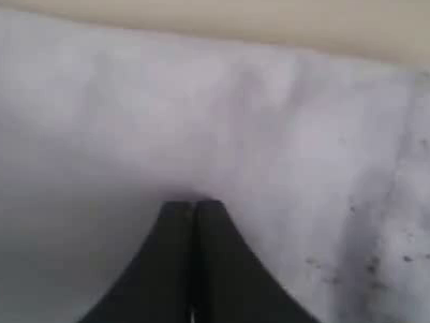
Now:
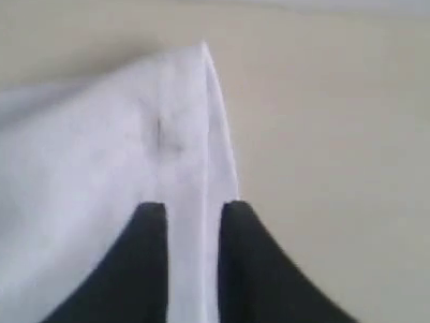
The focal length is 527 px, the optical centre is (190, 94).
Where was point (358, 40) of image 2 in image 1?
out of view
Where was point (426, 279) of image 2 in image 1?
out of view
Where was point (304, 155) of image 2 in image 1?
out of view
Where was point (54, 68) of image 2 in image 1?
out of view
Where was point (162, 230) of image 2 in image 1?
on the gripper
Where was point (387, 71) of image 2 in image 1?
out of view
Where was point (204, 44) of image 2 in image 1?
out of view
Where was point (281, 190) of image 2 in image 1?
out of view
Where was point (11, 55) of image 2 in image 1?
out of view
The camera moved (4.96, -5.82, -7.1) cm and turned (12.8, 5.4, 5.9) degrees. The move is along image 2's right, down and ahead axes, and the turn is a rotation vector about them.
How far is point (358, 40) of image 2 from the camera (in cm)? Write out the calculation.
Match in image 1: out of view, so can't triangulate
Estimated depth ≈ 23.6 cm
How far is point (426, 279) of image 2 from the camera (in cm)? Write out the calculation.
Match in image 1: out of view, so can't triangulate
Estimated depth ≈ 19.8 cm
